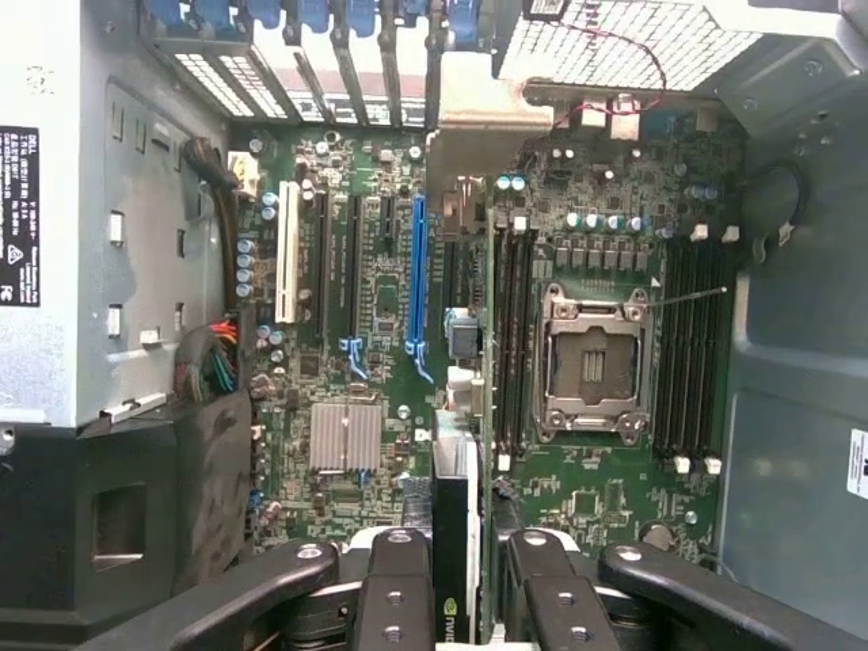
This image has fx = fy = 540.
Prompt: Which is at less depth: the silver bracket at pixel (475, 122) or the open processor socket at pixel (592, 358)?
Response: The silver bracket is closest.

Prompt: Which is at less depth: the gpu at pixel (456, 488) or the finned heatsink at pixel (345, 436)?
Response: The gpu is closest.

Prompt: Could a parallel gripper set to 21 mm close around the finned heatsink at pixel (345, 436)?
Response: no

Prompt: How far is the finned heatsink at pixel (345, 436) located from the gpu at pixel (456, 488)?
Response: That's roughly 22.6 cm.

